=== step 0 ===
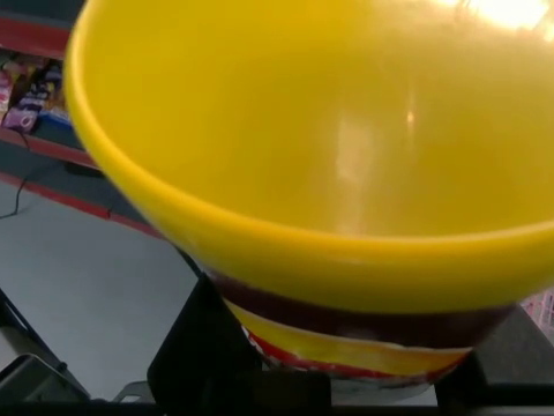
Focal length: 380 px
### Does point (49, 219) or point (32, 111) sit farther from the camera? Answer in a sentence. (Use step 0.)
I'd go with point (49, 219).

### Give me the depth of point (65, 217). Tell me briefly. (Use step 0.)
Roughly 5.0 feet from the viewpoint.

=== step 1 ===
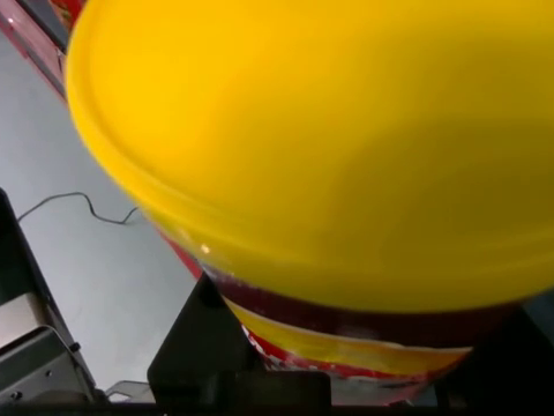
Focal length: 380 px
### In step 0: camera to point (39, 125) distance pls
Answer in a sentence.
It's about 3.4 feet away.

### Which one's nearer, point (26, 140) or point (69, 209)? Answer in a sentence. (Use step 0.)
Point (26, 140) sits closer.

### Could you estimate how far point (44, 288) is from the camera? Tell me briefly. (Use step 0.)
4.7 feet from the camera.

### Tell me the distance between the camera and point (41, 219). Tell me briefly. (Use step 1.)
Estimated at 5.0 feet.

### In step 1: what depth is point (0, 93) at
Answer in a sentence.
That's 6.1 feet.

